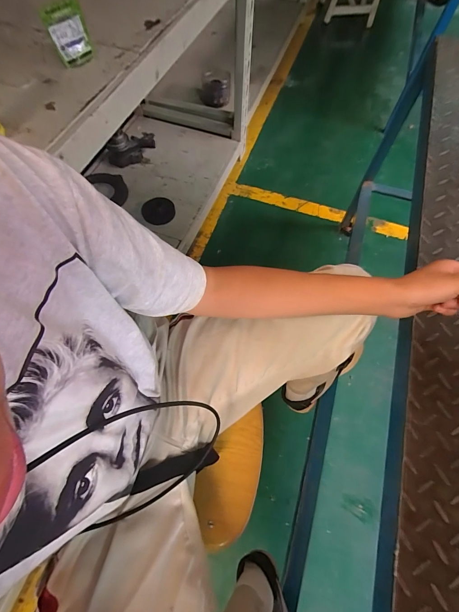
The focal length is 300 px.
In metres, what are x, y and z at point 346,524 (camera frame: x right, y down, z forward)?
(0.359, 0.673, 0.891)

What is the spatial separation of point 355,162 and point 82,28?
55.97 inches

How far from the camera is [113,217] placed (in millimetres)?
276

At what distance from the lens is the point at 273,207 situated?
1.469 m

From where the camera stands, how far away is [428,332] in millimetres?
438

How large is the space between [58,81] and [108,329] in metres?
0.608

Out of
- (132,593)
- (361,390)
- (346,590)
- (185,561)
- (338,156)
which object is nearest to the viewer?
(132,593)

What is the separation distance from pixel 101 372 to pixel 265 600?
1.910ft

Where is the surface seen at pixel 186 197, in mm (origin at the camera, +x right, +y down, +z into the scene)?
(-195, -485, 1338)

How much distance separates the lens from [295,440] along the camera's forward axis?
38.57 inches

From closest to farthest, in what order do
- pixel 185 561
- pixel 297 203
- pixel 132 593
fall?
pixel 132 593
pixel 185 561
pixel 297 203

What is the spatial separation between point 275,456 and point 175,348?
68.9 cm

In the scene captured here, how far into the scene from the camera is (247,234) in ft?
4.677

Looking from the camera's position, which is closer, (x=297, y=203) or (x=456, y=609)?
(x=456, y=609)

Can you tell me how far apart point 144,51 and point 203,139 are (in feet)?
2.935

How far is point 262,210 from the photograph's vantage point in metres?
1.459

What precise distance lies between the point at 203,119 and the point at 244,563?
68.94 inches

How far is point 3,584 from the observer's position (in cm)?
25.5

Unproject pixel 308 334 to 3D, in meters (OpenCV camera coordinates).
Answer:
(0.117, 0.042, 0.438)

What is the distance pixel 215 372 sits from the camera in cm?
46.6

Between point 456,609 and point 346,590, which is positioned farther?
point 346,590

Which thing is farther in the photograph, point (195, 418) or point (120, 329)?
point (195, 418)

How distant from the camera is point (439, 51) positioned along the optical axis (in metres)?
0.735
